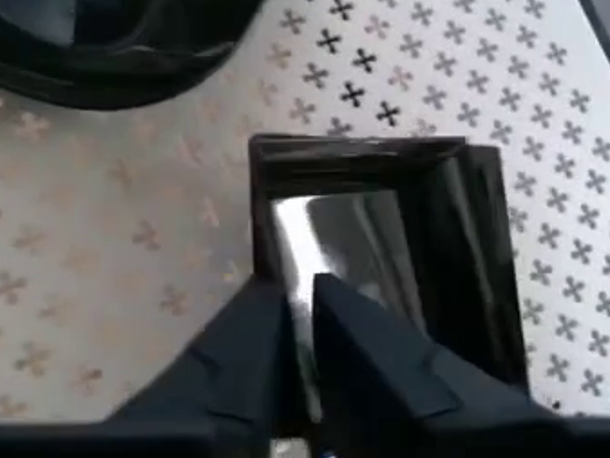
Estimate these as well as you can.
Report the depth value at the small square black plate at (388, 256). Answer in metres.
0.132m

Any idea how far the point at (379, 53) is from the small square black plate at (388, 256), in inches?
2.5in

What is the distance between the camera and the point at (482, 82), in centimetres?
17.3cm

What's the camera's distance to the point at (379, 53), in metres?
0.162m

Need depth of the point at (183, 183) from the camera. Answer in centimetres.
13.6cm

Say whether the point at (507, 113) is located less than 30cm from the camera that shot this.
yes

